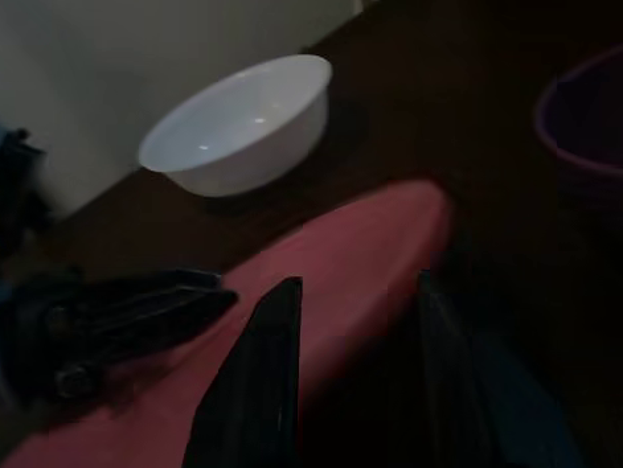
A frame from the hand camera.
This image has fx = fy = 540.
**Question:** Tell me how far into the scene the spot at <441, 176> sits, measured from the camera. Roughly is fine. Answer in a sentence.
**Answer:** In this image, the depth of the spot at <441, 176> is roughly 29 cm.

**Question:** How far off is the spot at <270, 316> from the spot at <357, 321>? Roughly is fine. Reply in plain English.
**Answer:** Straight-line distance, the spot at <357, 321> to the spot at <270, 316>: 6 cm.

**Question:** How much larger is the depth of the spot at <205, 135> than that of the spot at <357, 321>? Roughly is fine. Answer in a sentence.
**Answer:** How much farther the spot at <205, 135> is than the spot at <357, 321> from the camera: 28 cm.

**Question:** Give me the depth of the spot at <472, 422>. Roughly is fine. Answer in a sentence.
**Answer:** The camera is separated from the spot at <472, 422> by 7 cm.

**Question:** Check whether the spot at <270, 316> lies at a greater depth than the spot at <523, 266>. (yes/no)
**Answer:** No.

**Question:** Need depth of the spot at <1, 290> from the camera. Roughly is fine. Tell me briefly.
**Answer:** The depth at the spot at <1, 290> is 20 cm.

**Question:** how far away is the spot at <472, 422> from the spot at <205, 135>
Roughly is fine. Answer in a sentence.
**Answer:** The spot at <205, 135> and the spot at <472, 422> sit about 39 cm from each other.

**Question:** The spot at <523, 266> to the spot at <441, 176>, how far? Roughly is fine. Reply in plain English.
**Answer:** Straight-line distance, the spot at <523, 266> to the spot at <441, 176>: 9 cm.

